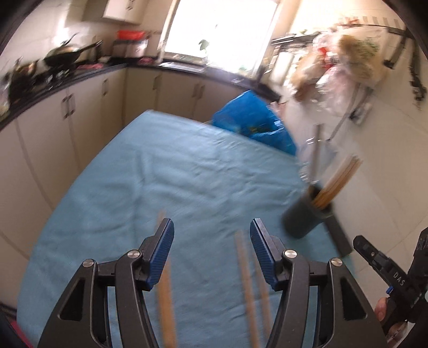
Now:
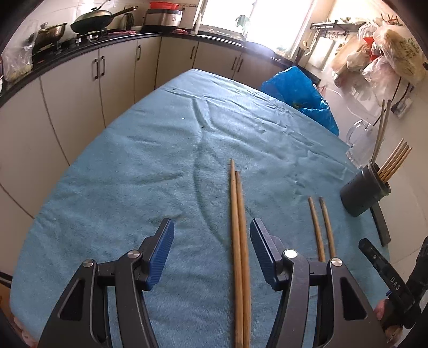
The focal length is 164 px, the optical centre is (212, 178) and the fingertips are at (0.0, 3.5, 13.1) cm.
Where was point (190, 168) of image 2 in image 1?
[129, 219]
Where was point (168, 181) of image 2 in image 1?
[113, 231]
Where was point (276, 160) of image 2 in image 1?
[204, 202]
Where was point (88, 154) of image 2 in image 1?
[59, 211]
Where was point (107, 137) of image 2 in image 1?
[71, 197]
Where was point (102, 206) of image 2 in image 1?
[72, 250]
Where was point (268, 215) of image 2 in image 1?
[190, 252]
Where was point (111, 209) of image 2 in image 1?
[78, 252]
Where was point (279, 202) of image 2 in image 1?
[203, 241]
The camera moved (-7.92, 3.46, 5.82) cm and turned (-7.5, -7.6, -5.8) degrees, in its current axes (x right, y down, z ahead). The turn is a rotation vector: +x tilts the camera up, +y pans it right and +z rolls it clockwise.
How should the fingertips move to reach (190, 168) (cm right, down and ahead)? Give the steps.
In image 1: (129, 219)
Lens distortion: too large to triangulate
Estimated depth ≈ 19.8 cm
Right of the camera = (x − centre x) × depth ÷ focal length = (190 − 212) × 19.8 ÷ 164 = -2.7 cm
Down from the camera = (y − centre y) × depth ÷ focal length = (168 − 178) × 19.8 ÷ 164 = -1.2 cm
Offset = (right, down, depth) − fingertips = (-2.7, -1.2, 19.8) − (0.0, 3.5, 13.1) = (-2.7, -4.7, 6.7) cm
Between the fingers? no
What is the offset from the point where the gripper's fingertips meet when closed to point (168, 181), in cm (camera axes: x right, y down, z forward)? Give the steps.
In image 1: (113, 231)
Lens distortion: too large to triangulate
Estimated depth ≈ 17.8 cm
Right of the camera = (x − centre x) × depth ÷ focal length = (168 − 212) × 17.8 ÷ 164 = -4.8 cm
Down from the camera = (y − centre y) × depth ÷ focal length = (181 − 178) × 17.8 ÷ 164 = 0.3 cm
Offset = (right, down, depth) − fingertips = (-4.8, 0.3, 17.8) − (0.0, 3.5, 13.1) = (-4.8, -3.2, 4.7) cm
Between the fingers? no
